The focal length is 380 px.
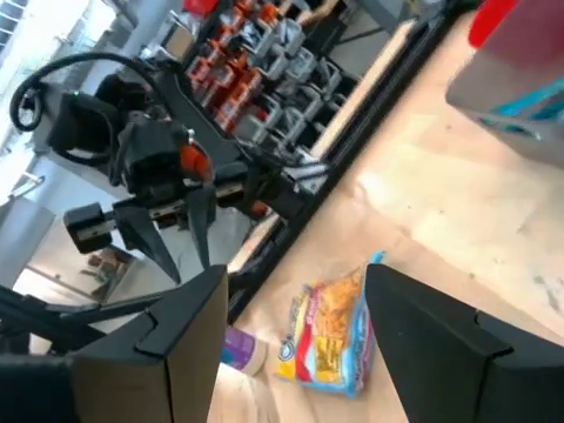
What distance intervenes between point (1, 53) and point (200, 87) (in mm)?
2736

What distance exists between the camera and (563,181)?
0.291 metres

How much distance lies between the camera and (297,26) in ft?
6.777

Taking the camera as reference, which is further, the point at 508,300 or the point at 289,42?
the point at 289,42

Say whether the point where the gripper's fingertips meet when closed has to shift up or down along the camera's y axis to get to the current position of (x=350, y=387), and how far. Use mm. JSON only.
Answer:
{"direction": "down", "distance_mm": 128}

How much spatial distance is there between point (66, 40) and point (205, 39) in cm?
302.8

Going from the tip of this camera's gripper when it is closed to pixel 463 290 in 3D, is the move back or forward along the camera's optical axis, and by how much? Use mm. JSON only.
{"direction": "forward", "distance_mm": 200}

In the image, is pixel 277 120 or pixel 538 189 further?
pixel 277 120

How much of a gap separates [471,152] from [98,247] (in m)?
0.384

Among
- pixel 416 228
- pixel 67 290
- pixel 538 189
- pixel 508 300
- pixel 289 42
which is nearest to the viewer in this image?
pixel 508 300

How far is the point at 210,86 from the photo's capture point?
2.172m

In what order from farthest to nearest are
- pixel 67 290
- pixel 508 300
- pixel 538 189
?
pixel 67 290, pixel 538 189, pixel 508 300

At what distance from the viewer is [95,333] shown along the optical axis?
578 mm

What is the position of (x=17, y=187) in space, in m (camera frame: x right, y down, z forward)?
(-3.247, -0.296, 4.426)

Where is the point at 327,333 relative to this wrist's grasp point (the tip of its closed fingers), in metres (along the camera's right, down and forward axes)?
(0.036, 0.091, 0.238)

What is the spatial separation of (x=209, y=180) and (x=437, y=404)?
33.5cm

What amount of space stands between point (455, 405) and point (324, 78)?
7.559 feet

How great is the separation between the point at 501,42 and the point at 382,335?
32.1cm

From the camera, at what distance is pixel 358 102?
69.3 cm

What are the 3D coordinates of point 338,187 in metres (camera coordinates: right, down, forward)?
(0.085, -0.037, 0.584)

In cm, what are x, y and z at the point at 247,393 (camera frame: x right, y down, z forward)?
(-4.5, 23.3, 48.2)

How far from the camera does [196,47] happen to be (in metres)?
2.067

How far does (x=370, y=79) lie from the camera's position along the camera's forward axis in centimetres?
70.7

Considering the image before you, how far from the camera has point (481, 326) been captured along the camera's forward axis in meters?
0.070

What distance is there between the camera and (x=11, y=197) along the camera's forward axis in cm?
437.9

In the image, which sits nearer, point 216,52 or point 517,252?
point 517,252

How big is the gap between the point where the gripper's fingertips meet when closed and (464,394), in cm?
5.3
